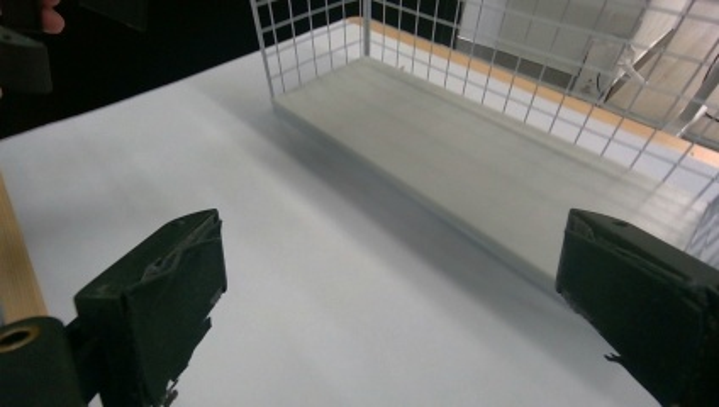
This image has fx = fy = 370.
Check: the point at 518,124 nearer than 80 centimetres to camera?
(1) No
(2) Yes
(2) Yes
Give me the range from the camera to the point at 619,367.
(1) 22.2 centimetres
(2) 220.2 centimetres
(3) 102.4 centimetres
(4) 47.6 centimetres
(1) 22.2 centimetres
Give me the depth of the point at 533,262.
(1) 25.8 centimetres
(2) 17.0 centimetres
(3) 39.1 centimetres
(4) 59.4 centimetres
(1) 25.8 centimetres
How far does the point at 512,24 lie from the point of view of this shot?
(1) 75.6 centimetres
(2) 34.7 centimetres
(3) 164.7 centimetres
(3) 164.7 centimetres
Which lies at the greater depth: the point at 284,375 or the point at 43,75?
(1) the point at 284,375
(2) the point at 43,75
(1) the point at 284,375
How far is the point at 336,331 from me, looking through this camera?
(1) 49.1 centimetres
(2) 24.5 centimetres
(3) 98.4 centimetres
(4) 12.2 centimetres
(2) 24.5 centimetres
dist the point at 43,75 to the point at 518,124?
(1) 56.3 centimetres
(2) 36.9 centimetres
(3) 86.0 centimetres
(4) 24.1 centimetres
(2) 36.9 centimetres
